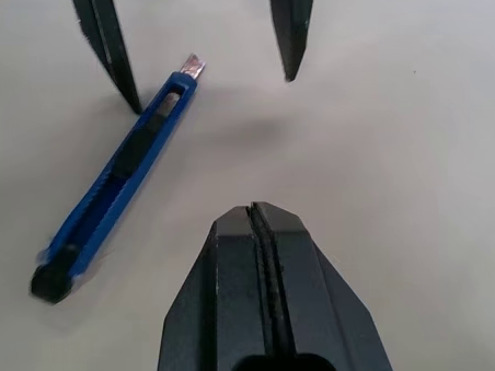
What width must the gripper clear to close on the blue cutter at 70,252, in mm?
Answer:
It measures about 15mm.
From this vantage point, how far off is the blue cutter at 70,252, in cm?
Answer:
The depth is 15.5cm.
